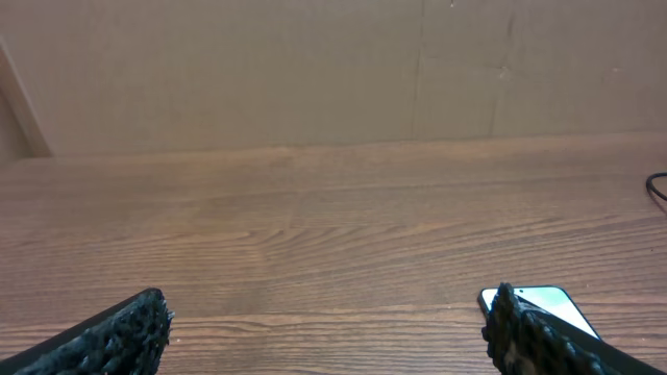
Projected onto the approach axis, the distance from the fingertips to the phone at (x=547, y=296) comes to 15 centimetres.
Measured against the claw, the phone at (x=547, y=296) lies right.
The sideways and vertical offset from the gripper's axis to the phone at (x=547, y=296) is 19 centimetres to the right and 14 centimetres down.
